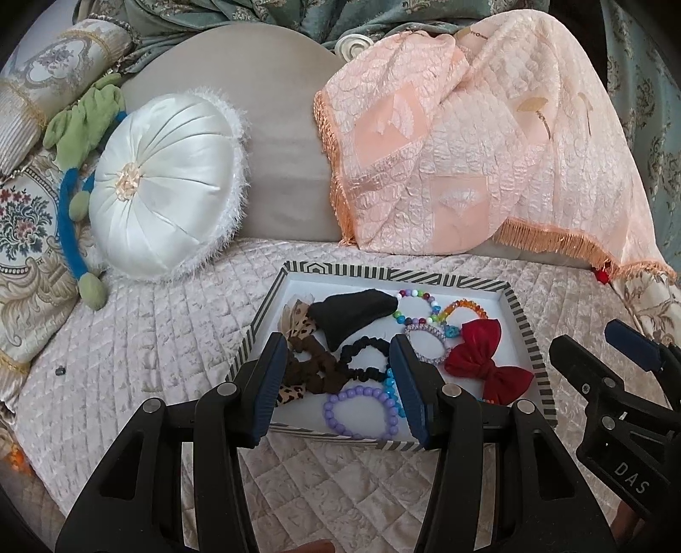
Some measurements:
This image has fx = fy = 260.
(1) what's the gap in depth from the spot at (415, 409) to the spot at (238, 175)
A: 0.58 m
B: 0.29 m
Solution: B: 0.29 m
(2) Find out if the spot at (498, 192) is farther than 0.2 m from the camera
A: Yes
B: No
Solution: A: Yes
(3) Next: depth of the spot at (219, 169) minus depth of the spot at (253, 335).
A: 0.04 m
B: 0.09 m
Solution: B: 0.09 m
(4) What is the Euclidean distance between the spot at (502, 182) and the spot at (238, 175)?
A: 0.41 m
B: 0.26 m
Solution: A: 0.41 m
(5) Estimate the camera's range to the spot at (502, 182).
A: 0.17 m
B: 0.32 m
C: 0.61 m
D: 1.15 m
Solution: B: 0.32 m
(6) Where along the depth axis is the spot at (527, 205), counting from the camera?
A: 0.72 m
B: 0.33 m
C: 1.54 m
D: 3.33 m
Solution: B: 0.33 m
